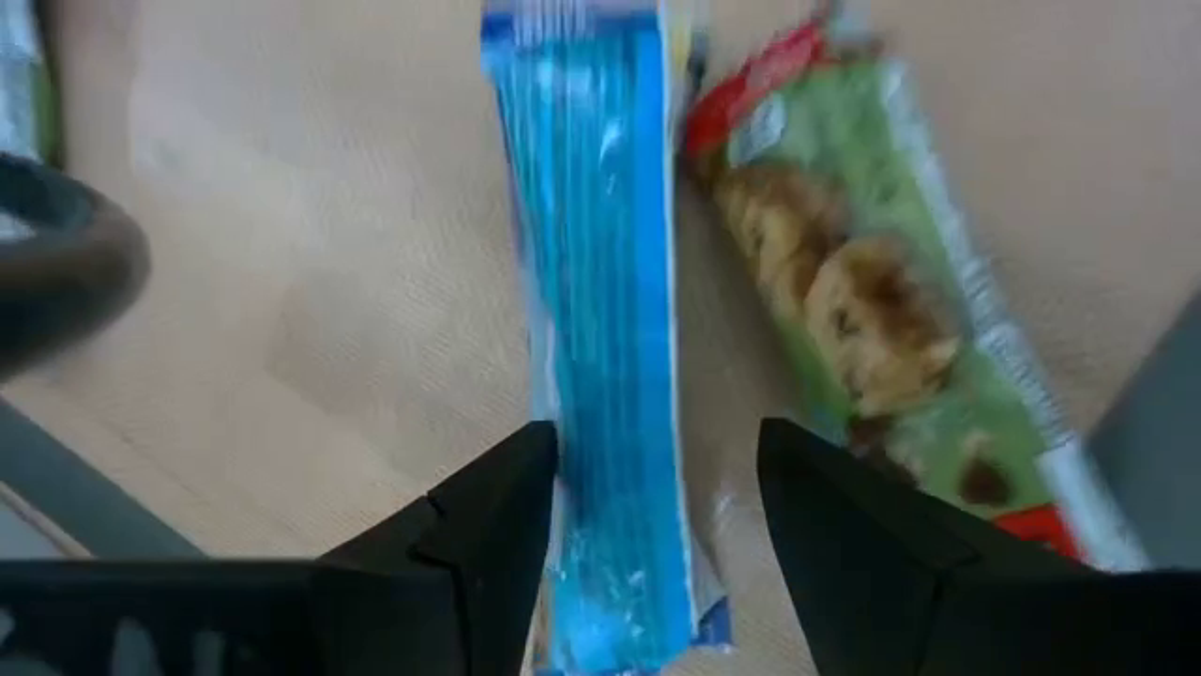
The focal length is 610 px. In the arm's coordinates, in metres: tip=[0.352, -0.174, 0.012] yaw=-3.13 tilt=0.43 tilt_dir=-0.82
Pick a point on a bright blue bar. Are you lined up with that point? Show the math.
Bright blue bar: at (597, 320)
Where the gripper would land: (661, 450)
Offset right in the picture ≈ -0.009 m
Offset up in the picture ≈ 0.023 m
Picture right, in the arm's axes = (cos(yaw), sin(yaw)) = (cos(-3.13), sin(-3.13)) = (-1.000, -0.012)
Picture up, in the arm's axes = (-sin(yaw), cos(yaw)) = (0.012, -1.000)
Move = offset right × picture right + offset up × picture up = -0.009 × (-1.000, -0.012) + 0.023 × (0.012, -1.000) = (0.009, -0.023) m
Goal = tip + move = (0.352, -0.174) + (0.009, -0.023) = (0.361, -0.197) m
Length of the move = √(0.009² + (-0.023)²) = 0.025 m
Lined up (within 0.02 m)? 0.025 ≥ 0.02, so no
